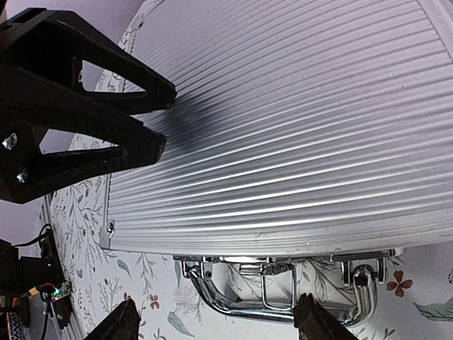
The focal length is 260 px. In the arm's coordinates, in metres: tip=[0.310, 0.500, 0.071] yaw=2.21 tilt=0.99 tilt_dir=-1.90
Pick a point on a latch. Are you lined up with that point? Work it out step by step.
Latch: at (274, 285)
Going straight down, the gripper lands at: (283, 294)
Gap right in the image ≈ -0.006 m
Gap up in the image ≈ 0.006 m
Image right, in the arm's axes = (cos(yaw), sin(yaw)) = (cos(2.21), sin(2.21)) = (-0.597, 0.803)
Image up, in the arm's axes = (-sin(yaw), cos(yaw)) = (-0.803, -0.597)
Move = gap right · image right + gap up · image up = -0.006 · (-0.597, 0.803) + 0.006 · (-0.803, -0.597) = (-0.001, -0.008) m
Target = tip + move = (0.310, 0.500) + (-0.001, -0.008) = (0.309, 0.492) m
Length of the move = √((-0.001)² + (-0.008)²) = 0.008 m
Lined up (within 0.02 m)? 0.008 < 0.02, so yes
